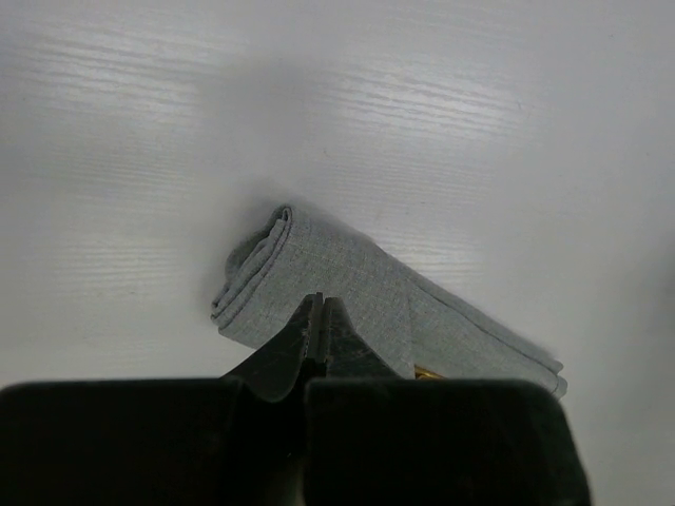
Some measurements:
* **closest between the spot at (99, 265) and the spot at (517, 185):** The spot at (99, 265)
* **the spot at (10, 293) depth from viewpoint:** 214 mm
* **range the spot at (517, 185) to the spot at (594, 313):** 134 mm
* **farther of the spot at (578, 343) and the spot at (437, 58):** The spot at (578, 343)
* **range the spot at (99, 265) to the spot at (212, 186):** 74 mm
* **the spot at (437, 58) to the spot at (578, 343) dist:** 244 mm
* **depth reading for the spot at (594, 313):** 316 mm
